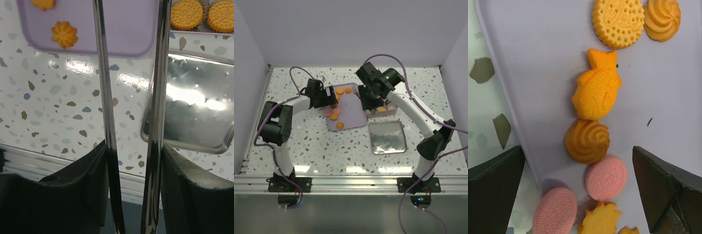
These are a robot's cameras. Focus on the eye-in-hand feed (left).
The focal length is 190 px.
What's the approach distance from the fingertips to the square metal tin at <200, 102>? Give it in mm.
Looks like 179 mm.
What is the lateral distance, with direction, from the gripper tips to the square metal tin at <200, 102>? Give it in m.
Approximately 0.124 m right.
